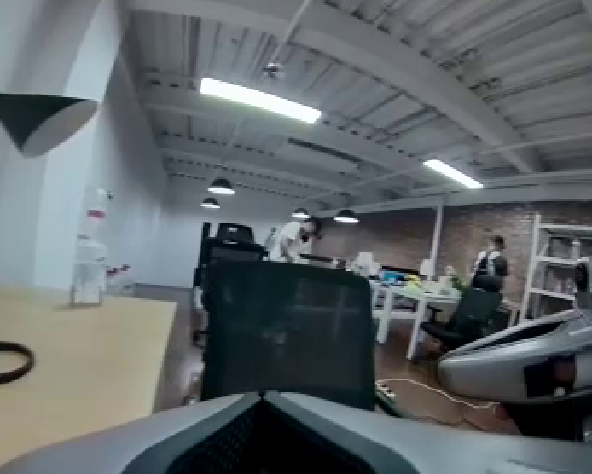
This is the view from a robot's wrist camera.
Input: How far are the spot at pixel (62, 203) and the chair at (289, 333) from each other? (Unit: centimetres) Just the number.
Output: 144
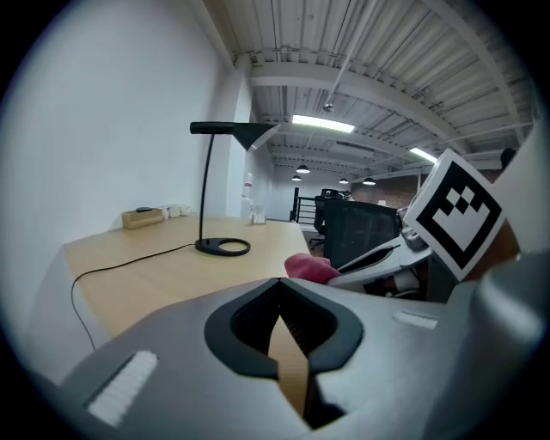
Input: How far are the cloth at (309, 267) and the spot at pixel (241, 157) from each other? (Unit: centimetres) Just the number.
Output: 176
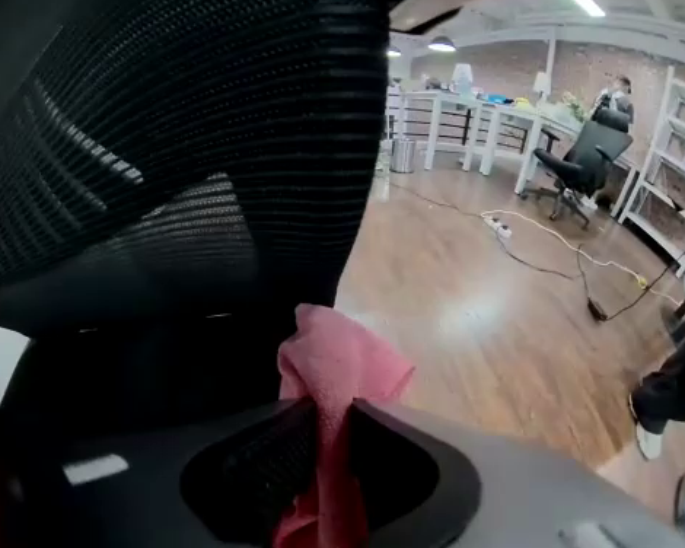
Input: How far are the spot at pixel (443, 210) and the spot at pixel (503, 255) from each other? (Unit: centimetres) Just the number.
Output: 51
